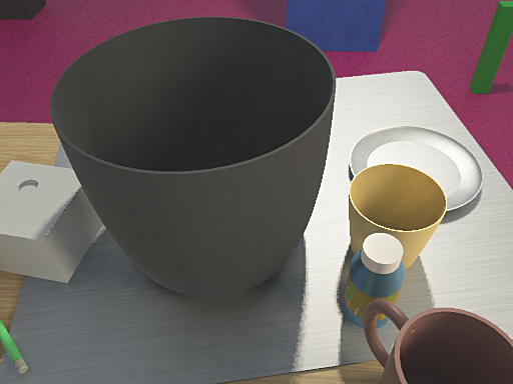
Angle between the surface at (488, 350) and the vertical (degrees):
0
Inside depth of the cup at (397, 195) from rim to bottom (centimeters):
7
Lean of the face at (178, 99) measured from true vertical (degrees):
5
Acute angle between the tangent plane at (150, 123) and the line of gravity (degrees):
7
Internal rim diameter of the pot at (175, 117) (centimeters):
22
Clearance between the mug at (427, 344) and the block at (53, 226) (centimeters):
28
